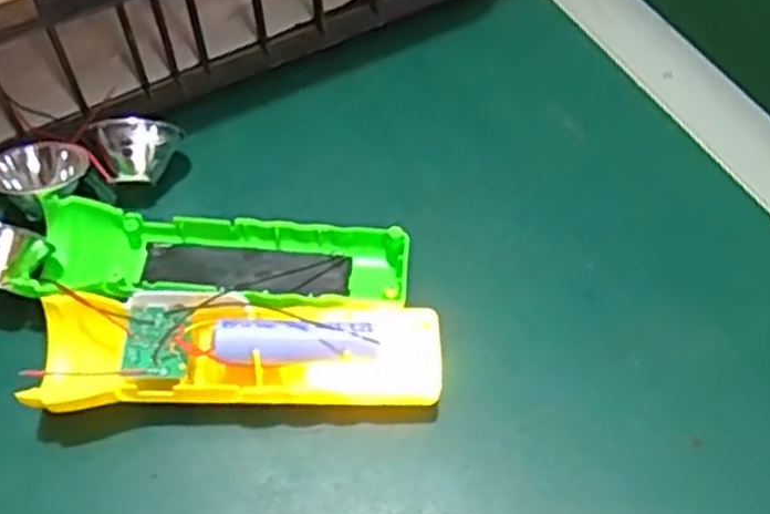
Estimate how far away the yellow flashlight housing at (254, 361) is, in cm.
35.9
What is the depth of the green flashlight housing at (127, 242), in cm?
38.6
